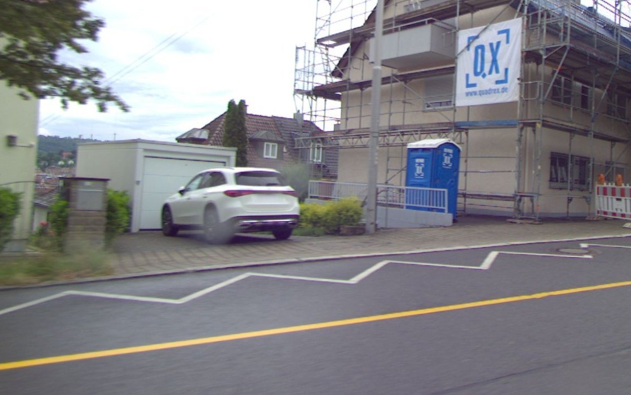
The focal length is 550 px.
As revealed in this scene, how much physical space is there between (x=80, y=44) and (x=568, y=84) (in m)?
14.5

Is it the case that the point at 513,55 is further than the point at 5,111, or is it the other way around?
the point at 513,55

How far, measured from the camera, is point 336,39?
77.0 ft

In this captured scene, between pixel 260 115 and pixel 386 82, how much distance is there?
68.1 feet

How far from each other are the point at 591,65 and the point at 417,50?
5.78 metres

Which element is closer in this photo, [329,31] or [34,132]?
[34,132]

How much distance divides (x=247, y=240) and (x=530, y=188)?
10.3 metres

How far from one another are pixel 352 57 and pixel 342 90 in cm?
149

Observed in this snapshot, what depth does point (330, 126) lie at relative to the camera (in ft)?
74.8

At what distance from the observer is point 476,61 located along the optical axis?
16.5 meters

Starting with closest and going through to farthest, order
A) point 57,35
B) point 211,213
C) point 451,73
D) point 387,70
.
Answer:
point 57,35 < point 211,213 < point 451,73 < point 387,70

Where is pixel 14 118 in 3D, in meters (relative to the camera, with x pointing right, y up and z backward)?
(-7.18, 1.85, -13.91)

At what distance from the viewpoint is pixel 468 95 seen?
1679 centimetres

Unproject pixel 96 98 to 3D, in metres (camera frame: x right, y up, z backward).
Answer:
(-2.78, 1.22, -7.26)

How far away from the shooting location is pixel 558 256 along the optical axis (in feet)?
25.5

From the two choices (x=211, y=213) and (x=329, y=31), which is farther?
(x=329, y=31)

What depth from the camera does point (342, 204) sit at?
13564mm

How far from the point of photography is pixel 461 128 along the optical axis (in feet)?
61.4

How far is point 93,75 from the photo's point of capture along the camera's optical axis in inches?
299

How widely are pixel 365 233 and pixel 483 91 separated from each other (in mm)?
6685

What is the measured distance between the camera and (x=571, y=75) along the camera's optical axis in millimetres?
18523

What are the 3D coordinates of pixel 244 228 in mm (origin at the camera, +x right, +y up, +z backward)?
(-1469, -604, -11822)

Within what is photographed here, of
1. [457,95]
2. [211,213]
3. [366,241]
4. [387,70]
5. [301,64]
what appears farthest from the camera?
[301,64]
